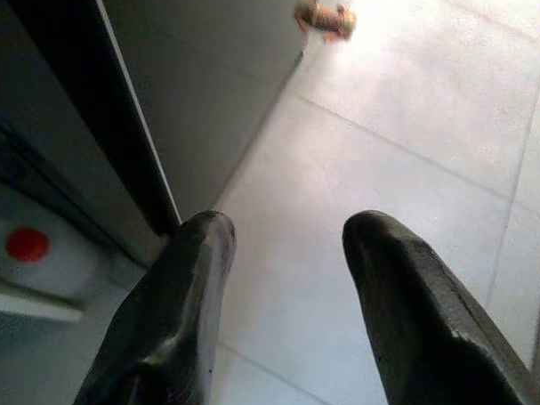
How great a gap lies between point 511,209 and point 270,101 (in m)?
0.607

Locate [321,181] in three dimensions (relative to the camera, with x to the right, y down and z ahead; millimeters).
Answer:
(115, -47, 804)

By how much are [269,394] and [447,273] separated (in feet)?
2.132

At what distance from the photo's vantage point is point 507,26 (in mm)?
1058

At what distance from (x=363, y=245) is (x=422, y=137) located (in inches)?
34.57

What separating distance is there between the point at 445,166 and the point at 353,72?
32.9 cm

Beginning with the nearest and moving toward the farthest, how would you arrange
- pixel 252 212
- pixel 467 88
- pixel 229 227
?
pixel 229 227 → pixel 252 212 → pixel 467 88

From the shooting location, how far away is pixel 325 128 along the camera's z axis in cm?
85.6

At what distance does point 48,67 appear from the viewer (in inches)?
6.97

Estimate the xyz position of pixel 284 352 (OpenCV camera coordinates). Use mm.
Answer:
(26, 274, 658)

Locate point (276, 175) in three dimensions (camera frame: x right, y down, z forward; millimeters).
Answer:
(14, -59, 797)

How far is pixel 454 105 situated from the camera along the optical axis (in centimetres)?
92.5

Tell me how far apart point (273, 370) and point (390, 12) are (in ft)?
3.249

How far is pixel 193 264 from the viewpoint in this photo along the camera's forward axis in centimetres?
7.0

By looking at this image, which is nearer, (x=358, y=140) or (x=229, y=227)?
(x=229, y=227)

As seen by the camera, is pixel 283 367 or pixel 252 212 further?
pixel 252 212

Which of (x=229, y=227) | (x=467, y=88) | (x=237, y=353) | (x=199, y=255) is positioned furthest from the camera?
(x=467, y=88)

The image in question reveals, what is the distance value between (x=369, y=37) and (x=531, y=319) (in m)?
0.774

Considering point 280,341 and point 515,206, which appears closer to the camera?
point 280,341

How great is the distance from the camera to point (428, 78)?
951 mm

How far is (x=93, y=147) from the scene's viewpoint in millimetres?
251

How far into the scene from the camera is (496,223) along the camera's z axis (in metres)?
0.816

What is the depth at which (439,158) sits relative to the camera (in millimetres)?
861
